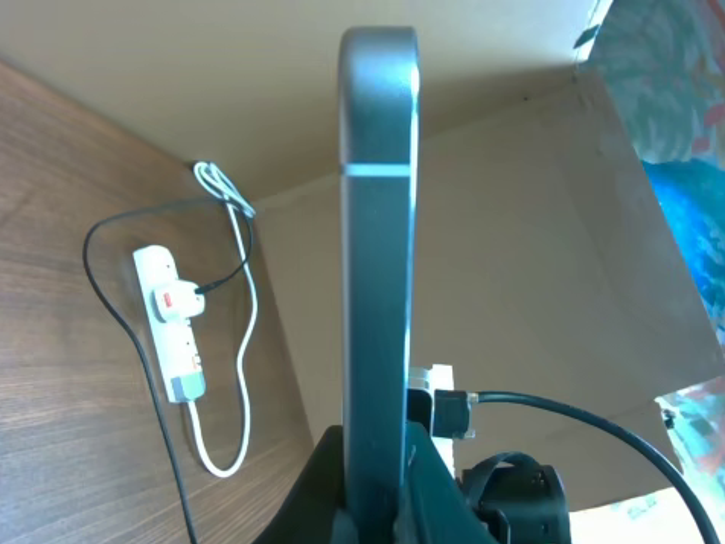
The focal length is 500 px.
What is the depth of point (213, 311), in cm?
78.3
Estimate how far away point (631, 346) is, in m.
0.881
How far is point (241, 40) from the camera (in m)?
0.614
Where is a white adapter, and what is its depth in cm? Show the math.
Location: (172, 302)
Opposite edges: (161, 246), (196, 397)
Span in pixels = sqrt((196 - 161)**2 + (397 - 246)**2) = 155 px
True span ~ 20.2 cm
Distance = focal length * true span / span in pixels = 500 * 20.2 / 155 = 65.2 cm
